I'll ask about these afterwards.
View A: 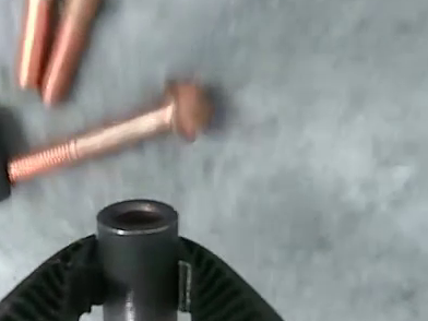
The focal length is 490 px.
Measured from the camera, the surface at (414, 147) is 6 inches away.
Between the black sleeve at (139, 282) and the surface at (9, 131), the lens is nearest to the black sleeve at (139, 282).
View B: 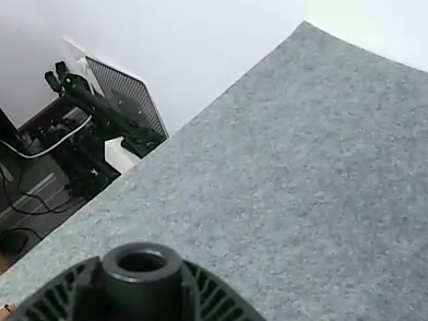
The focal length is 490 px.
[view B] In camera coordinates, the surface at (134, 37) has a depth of 37 inches.
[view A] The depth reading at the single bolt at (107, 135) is 6 inches.
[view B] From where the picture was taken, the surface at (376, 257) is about 16 inches away.
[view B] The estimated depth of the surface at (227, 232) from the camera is 18 inches.
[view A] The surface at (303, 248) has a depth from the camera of 7 inches.
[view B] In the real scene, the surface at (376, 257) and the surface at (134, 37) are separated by 26 inches, point to point.
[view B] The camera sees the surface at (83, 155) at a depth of 53 inches.
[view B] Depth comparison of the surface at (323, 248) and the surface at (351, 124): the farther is the surface at (351, 124).
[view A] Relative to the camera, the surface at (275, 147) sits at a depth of 6 inches.
